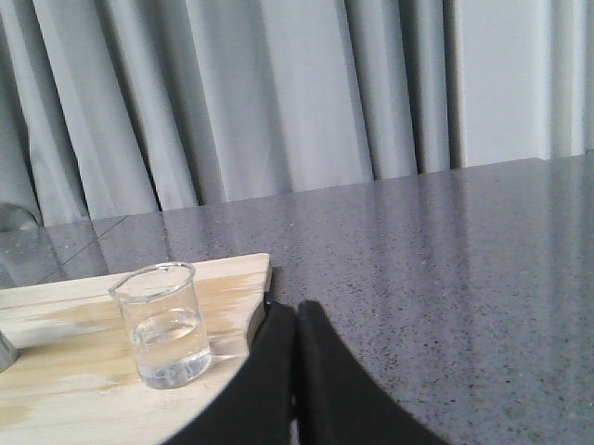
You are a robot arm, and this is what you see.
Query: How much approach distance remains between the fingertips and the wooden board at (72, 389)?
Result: The wooden board: 5.0 inches.
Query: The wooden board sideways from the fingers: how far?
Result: I'd say 5.4 inches to the left.
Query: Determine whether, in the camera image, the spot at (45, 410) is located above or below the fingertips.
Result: The spot at (45, 410) appears below the fingertips in the camera image.
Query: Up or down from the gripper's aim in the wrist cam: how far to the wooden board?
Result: Nudge it 5.0 inches down.
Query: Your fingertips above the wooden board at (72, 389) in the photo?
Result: Yes.
